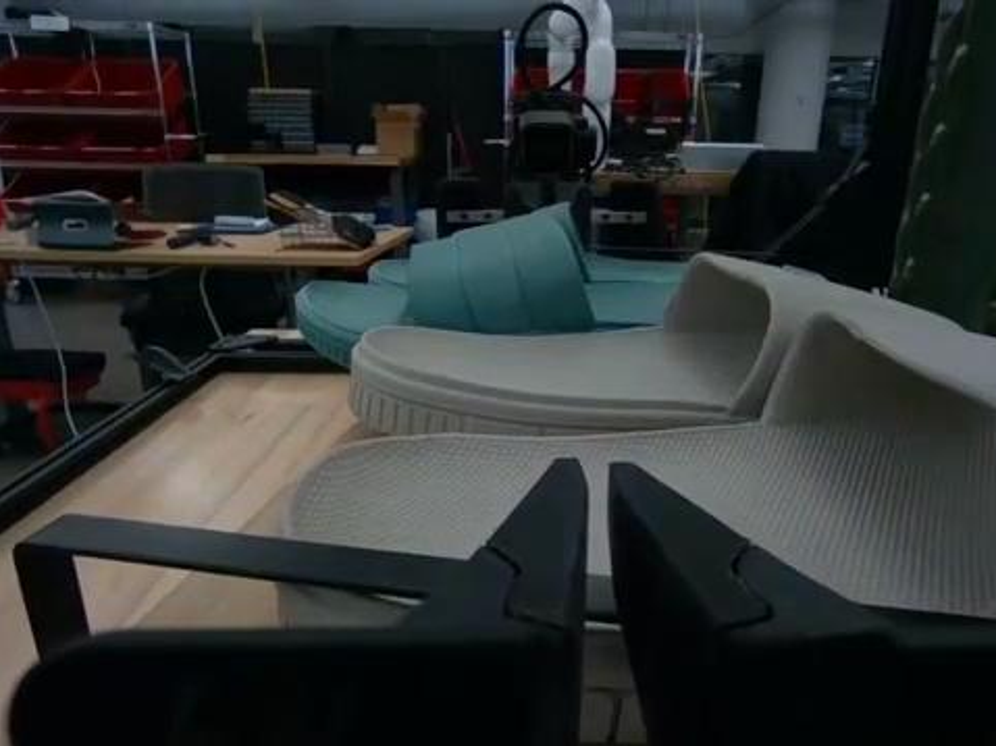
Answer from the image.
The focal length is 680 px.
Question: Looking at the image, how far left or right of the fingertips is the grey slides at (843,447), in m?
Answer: 0.069 meters to the right.

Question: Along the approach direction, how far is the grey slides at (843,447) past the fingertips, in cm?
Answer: Roughly 6.0 centimeters.

